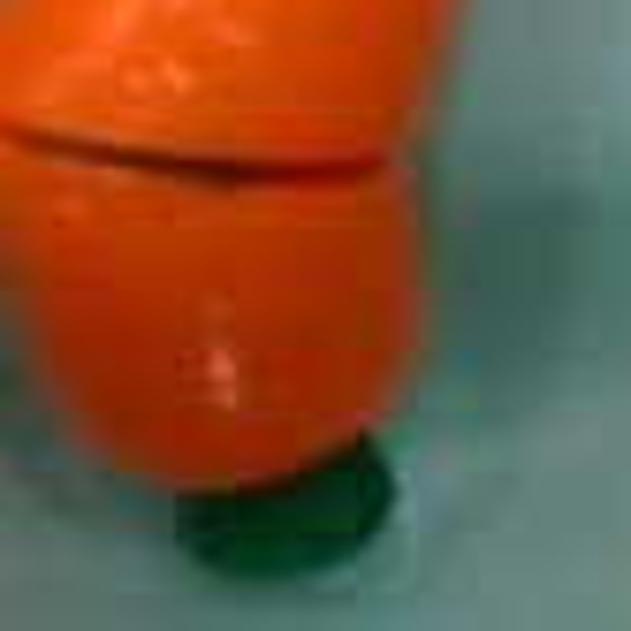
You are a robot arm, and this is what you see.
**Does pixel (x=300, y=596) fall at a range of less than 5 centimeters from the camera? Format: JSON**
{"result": false}

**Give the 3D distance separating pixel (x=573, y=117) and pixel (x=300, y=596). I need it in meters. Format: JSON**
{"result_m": 0.056}

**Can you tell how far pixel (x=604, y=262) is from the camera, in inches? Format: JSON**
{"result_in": 4.7}

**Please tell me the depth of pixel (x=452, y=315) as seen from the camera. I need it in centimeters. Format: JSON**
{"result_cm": 11.9}

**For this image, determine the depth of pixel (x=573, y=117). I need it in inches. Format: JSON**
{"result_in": 4.6}

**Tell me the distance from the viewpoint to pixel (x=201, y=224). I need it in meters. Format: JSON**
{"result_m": 0.083}

